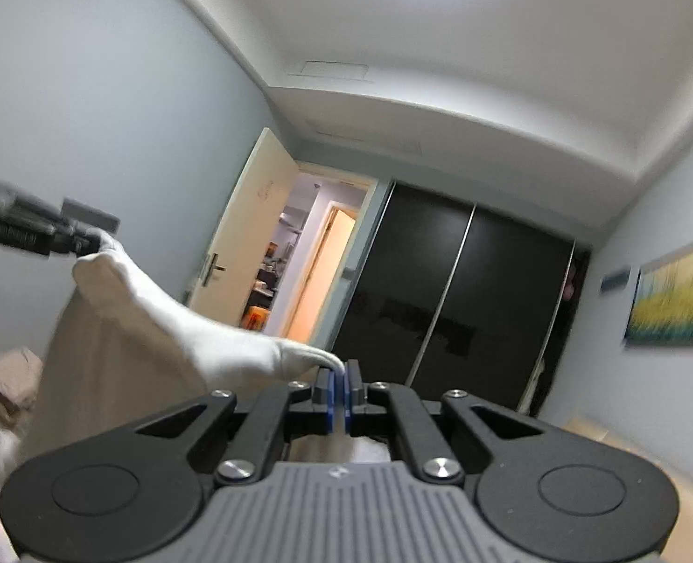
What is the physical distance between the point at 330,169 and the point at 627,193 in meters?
2.46

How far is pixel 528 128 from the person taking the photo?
1.74 metres

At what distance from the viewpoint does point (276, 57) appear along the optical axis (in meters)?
2.27

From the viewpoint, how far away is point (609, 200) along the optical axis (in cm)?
187.9

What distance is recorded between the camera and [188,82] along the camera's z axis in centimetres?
179.5

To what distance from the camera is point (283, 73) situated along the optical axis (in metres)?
2.35

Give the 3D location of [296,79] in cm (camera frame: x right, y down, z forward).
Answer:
(-36.9, -152.3, 229.9)

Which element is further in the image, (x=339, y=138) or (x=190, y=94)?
(x=339, y=138)

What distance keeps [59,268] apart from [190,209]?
3.356 feet

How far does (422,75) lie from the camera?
1.99 m

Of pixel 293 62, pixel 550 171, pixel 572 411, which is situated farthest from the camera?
pixel 293 62

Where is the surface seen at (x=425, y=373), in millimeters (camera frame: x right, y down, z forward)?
(611, 708, 2577)

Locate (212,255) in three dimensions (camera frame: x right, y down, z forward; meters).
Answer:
(-0.966, -0.190, 2.393)

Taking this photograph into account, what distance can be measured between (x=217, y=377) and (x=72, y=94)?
1942mm

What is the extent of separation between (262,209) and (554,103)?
93.00 inches

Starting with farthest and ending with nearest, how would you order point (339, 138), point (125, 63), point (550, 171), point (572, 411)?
point (339, 138) > point (550, 171) > point (572, 411) > point (125, 63)

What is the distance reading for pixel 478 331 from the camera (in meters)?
2.52

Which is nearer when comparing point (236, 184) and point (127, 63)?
point (127, 63)

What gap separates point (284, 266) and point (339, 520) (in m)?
4.55

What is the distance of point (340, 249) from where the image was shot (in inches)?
167.44

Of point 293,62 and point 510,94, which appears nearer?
point 510,94

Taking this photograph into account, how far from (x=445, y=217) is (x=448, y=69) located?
121.6cm

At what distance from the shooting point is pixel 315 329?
2.85m
